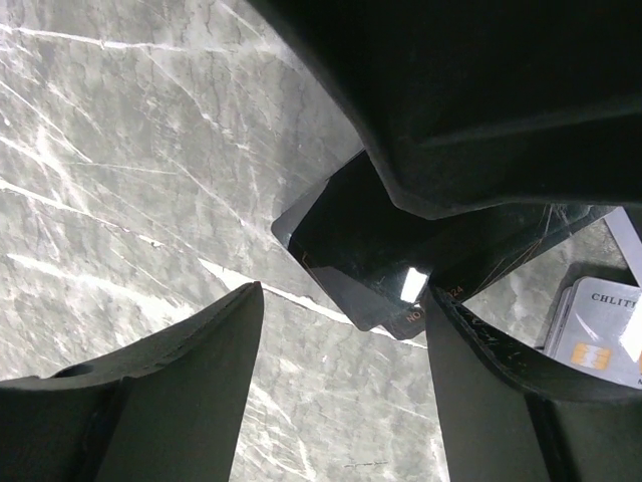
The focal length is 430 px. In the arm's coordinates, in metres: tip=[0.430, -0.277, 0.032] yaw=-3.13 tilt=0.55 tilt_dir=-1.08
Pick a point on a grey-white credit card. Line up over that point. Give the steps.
Grey-white credit card: pixel (608, 341)
Where the gripper would land: (349, 285)
Gap right in the image: about 0.087 m
Gap up in the image: about -0.009 m
Image right, in the arm's axes = (cos(yaw), sin(yaw)) = (cos(-3.13), sin(-3.13)) = (-1.000, -0.012)
Image up, in the arm's axes = (-sin(yaw), cos(yaw)) = (0.012, -1.000)
Move = gap right * image right + gap up * image up = 0.087 * (-1.000, -0.012) + (-0.009) * (0.012, -1.000) = (-0.087, 0.008) m
Goal = tip + move = (0.430, -0.277) + (-0.087, 0.008) = (0.343, -0.269) m
Distance to move = sqrt((-0.087)^2 + 0.008^2) = 0.087 m
Lined up to begin with (within 0.02 m)? 0.087 >= 0.02, so no
